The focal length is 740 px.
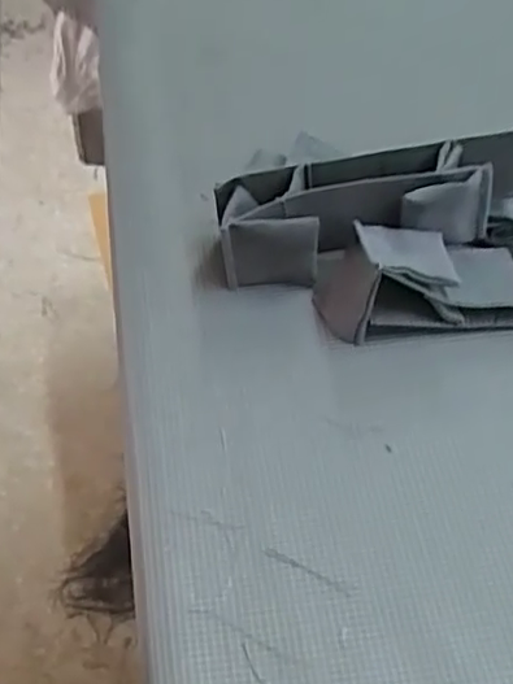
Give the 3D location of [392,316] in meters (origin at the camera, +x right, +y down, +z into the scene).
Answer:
(0.074, -0.013, 0.405)

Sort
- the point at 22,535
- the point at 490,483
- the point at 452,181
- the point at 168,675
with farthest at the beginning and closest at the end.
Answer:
the point at 22,535
the point at 452,181
the point at 490,483
the point at 168,675

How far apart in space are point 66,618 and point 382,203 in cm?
94.6

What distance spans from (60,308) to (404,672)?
140.6 centimetres

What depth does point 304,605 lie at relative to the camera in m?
0.312

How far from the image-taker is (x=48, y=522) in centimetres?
125.3

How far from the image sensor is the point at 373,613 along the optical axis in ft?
1.018

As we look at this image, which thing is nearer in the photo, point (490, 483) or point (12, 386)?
point (490, 483)

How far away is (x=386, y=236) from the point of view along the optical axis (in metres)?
0.407

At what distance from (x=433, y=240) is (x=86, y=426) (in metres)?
1.086

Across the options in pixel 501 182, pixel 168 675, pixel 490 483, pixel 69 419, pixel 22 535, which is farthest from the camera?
pixel 69 419

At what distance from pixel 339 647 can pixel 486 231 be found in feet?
0.841

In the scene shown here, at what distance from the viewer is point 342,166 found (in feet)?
1.366

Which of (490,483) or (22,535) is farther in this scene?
(22,535)

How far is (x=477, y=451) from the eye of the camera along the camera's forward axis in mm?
359

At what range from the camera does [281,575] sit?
32.1 centimetres

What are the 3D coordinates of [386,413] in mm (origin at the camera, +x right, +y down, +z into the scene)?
(66, 37, 375)

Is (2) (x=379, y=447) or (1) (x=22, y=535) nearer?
(2) (x=379, y=447)

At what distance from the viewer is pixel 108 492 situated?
127.7 cm

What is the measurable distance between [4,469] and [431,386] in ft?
3.859

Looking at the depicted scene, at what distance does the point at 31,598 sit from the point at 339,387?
949 mm

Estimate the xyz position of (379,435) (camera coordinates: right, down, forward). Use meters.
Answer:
(0.061, 0.047, 0.365)

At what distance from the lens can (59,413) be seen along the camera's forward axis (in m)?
1.409
